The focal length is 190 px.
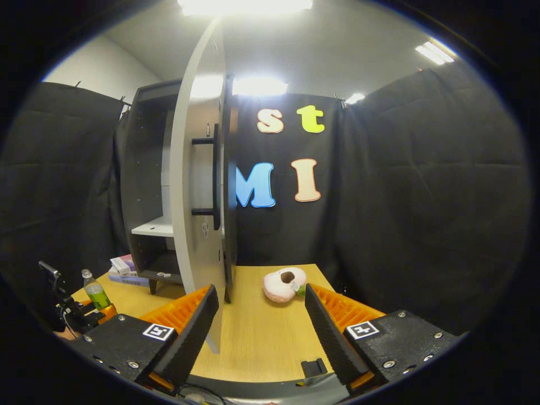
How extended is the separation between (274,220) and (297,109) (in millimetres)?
855

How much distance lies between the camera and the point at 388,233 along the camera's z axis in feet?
2.391

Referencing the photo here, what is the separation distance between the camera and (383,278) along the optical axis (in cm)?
70.8

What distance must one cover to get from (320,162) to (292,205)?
1.168 feet

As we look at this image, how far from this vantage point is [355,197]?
0.969 metres

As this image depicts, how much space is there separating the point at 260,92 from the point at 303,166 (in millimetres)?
677

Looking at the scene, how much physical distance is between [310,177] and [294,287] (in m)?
0.704

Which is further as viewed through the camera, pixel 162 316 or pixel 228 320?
pixel 228 320

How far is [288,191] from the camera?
41.22 inches

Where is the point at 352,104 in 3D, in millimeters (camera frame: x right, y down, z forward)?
(580, -773, 983)

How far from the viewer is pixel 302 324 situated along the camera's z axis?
0.513 m

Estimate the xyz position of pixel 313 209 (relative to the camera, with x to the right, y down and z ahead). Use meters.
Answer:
(0.262, 0.047, 1.060)

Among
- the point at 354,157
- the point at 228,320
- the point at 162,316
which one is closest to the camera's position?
the point at 162,316

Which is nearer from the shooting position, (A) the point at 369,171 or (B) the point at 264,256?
(A) the point at 369,171

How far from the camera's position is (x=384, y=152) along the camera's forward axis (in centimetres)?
77.4

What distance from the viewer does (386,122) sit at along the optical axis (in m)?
0.733

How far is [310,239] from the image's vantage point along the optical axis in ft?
3.509

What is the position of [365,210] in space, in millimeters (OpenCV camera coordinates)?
(529, 44, 894)

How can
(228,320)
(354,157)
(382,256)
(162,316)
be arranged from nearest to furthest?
(162,316), (228,320), (382,256), (354,157)

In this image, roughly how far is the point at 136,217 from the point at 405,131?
1.272m

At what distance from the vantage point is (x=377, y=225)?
80.8 centimetres

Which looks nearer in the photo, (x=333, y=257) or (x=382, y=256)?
(x=382, y=256)

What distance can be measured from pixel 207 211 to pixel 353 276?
1041mm
